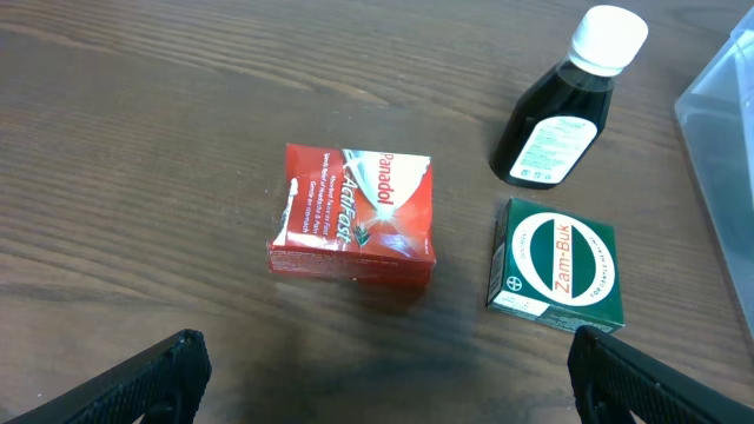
In a selfie-style mirrored version of this photo, is the green Zam-Buk box at pixel (554, 271) on the right side?
A) yes B) no
B)
If the camera were level and pointing due south, would the dark bottle at pixel (556, 124) be toward the east or west?
A) west B) east
A)
If I rotate the picture 270 degrees clockwise, is the gripper below or above the dark bottle at pixel (556, 124)?
A) below B) above
A)
